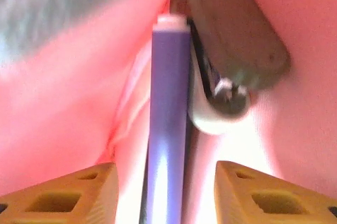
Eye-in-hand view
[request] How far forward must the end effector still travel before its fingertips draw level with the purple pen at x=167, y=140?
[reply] 0.021 metres.
